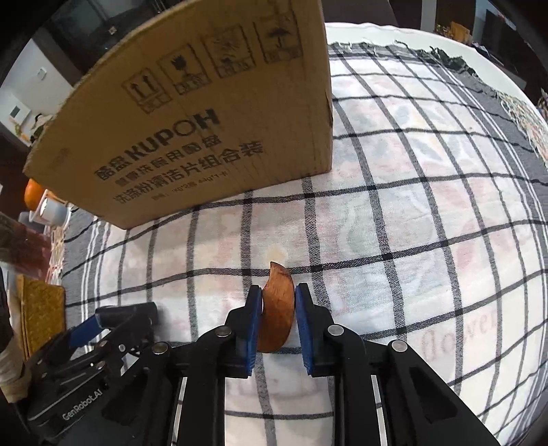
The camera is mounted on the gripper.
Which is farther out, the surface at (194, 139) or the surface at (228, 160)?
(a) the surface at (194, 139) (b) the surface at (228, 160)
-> (b) the surface at (228, 160)
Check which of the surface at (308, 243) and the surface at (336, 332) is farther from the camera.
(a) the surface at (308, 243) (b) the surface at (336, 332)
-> (a) the surface at (308, 243)
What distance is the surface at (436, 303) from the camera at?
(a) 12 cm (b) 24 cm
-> (a) 12 cm
